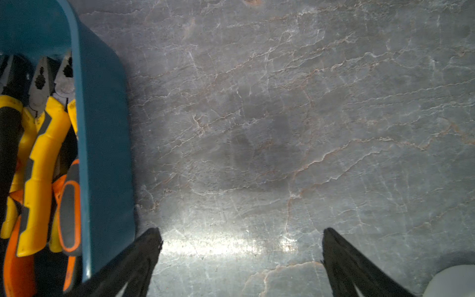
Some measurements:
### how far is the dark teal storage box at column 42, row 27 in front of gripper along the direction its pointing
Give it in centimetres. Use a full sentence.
Measured along the approach axis, the fingertips are short of the dark teal storage box at column 42, row 27 by 12.3 cm.

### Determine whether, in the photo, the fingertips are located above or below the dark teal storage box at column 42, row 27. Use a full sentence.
In the photo, the fingertips are below the dark teal storage box at column 42, row 27.

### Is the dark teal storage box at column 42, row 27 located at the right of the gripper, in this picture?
nope

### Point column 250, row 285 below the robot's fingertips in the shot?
Yep.

